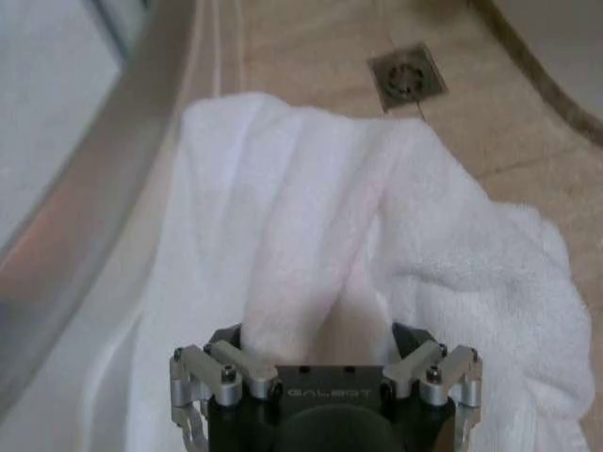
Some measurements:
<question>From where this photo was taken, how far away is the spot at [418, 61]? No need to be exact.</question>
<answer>~61 centimetres.</answer>
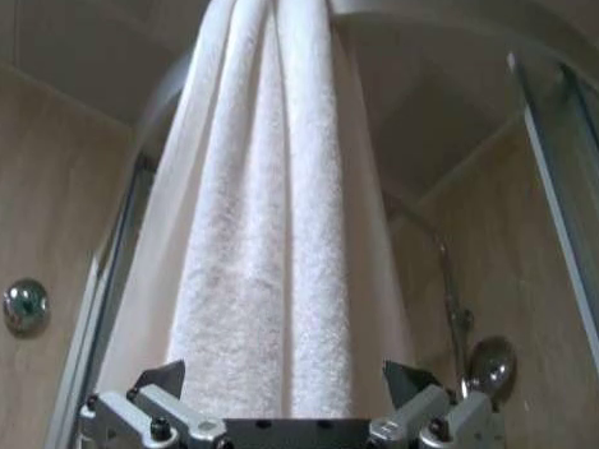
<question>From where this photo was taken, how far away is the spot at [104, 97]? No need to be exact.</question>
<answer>~112 centimetres.</answer>
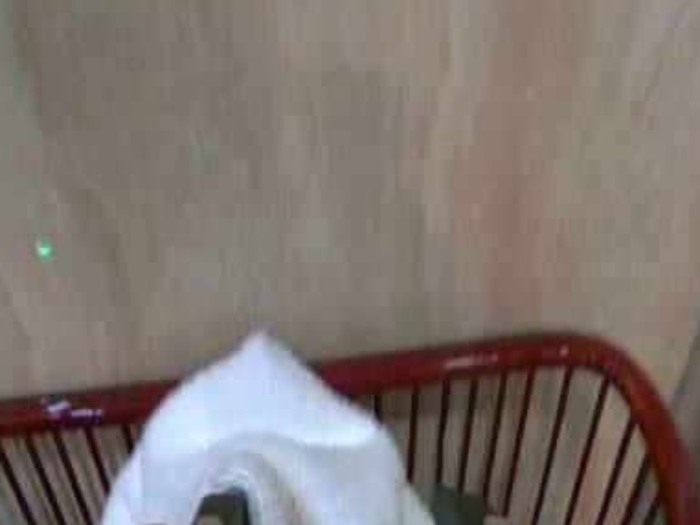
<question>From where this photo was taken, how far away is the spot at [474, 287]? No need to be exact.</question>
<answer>~34 centimetres.</answer>
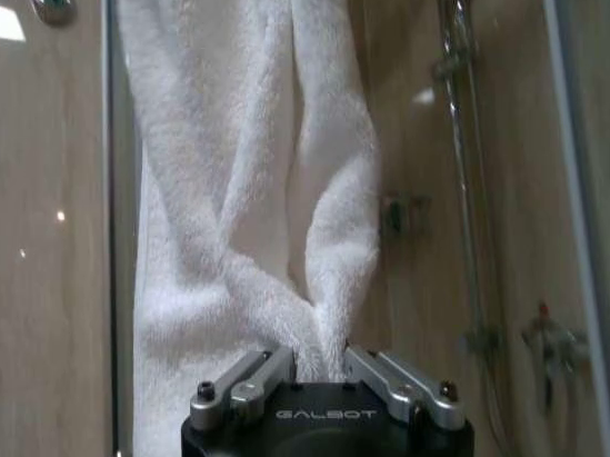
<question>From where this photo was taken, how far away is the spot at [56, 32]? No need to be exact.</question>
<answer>~89 centimetres.</answer>
